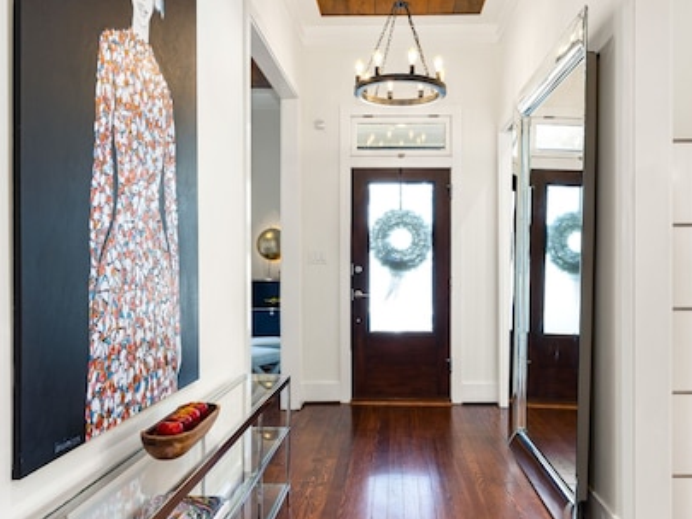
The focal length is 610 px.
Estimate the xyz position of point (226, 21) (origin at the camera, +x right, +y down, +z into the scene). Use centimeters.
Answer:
(-56, -112, 294)

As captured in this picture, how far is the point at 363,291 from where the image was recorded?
5328 millimetres

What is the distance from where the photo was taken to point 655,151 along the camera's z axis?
7.50 feet

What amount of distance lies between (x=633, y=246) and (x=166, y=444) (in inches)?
70.5

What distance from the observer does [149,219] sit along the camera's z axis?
6.29 feet

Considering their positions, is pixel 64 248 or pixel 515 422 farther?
pixel 515 422

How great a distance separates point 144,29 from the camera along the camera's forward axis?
191cm

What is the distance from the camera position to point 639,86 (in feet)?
7.50

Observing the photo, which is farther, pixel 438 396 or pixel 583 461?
pixel 438 396

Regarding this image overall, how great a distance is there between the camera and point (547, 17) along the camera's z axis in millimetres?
3600

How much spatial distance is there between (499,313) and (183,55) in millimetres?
3609

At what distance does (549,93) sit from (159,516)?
2808 mm

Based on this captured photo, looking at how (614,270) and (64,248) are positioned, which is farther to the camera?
(614,270)

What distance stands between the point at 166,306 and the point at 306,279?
3.30m

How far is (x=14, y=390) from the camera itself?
1287 mm

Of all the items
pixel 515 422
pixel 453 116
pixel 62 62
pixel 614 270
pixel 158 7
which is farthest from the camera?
pixel 453 116

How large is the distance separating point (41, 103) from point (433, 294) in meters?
4.21

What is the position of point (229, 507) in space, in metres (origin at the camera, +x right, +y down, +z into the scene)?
(-0.39, 0.84, 2.09)

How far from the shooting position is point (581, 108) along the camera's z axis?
2.71 meters

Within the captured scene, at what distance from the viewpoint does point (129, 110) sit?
1.79 m

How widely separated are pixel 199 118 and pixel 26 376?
144cm

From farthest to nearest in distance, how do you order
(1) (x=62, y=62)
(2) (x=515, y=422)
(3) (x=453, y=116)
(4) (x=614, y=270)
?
(3) (x=453, y=116) > (2) (x=515, y=422) > (4) (x=614, y=270) > (1) (x=62, y=62)

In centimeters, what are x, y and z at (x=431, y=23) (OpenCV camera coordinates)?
(72, -199, 516)
